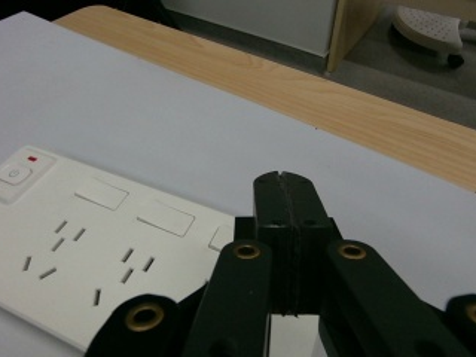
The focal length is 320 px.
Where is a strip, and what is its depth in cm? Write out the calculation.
Position in the image: (72, 246)
Opposite edges: (48, 330), (104, 172)
Size in pixels = √((104 − 48)² + (330 − 172)²) = 168 px
Real size ≈ 8.9 cm
Depth = focal length × real size / size in pixels = 320 × 8.9 / 168 = 17.0 cm
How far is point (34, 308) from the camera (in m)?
0.147
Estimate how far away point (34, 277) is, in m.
0.156
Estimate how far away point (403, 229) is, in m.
0.200
